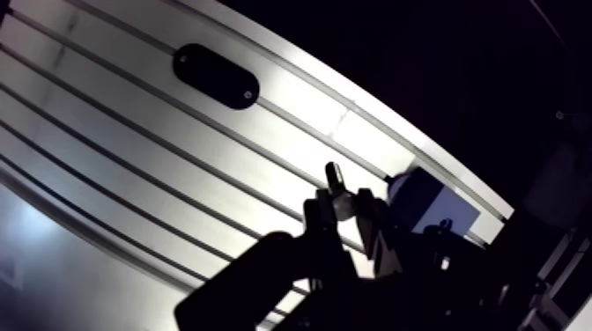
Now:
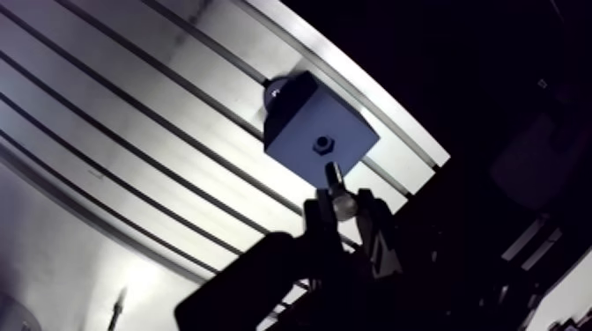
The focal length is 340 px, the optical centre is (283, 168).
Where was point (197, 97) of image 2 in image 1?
hidden
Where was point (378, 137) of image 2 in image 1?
[479, 213]
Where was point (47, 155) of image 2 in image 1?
[180, 254]
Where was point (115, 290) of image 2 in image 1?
out of view
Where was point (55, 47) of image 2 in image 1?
[190, 156]
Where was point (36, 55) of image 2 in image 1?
[169, 164]
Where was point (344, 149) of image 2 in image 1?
[457, 225]
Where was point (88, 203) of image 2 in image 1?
hidden
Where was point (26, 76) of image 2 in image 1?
[157, 182]
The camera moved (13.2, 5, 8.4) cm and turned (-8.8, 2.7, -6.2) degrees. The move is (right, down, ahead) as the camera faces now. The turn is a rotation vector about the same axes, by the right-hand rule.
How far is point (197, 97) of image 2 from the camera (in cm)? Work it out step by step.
Same point in image 1: hidden, so can't triangulate
Depth ~ 33.8 cm
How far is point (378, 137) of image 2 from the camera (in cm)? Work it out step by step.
Same point in image 1: (479, 213)
Lens distortion: too large to triangulate
Depth ~ 29.3 cm
